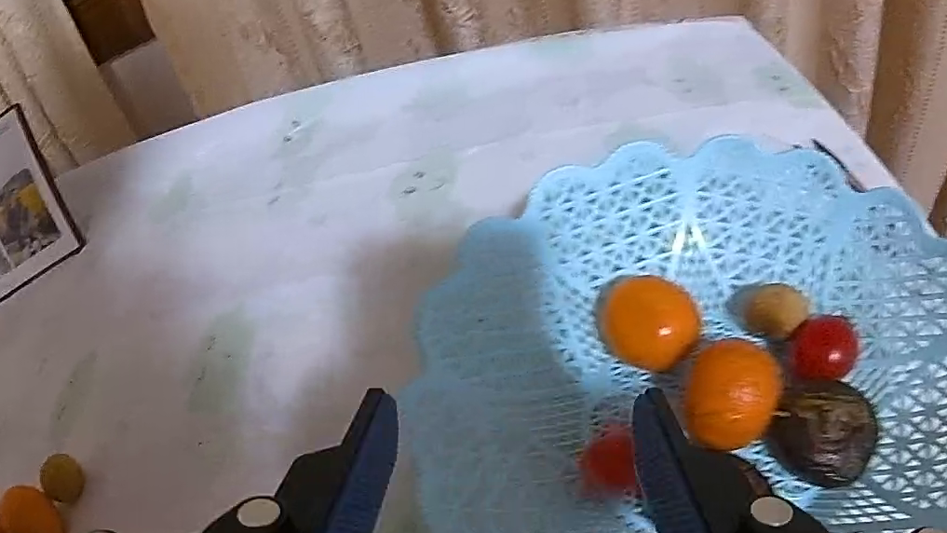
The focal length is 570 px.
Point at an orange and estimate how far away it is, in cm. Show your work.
Location: (647, 315)
Edges: (629, 362), (669, 282)
Size in pixels = sqrt((669 - 629)^2 + (362 - 282)^2) = 89 px
Physical size: about 3.5 cm
Depth = focal length * physical size / size in pixels = 570 * 3.5 / 89 = 22.4 cm
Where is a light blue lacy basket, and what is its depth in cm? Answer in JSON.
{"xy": [518, 382], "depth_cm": 21.7}
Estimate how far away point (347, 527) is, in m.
0.081
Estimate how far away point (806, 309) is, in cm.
20.8
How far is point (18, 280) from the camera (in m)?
0.379
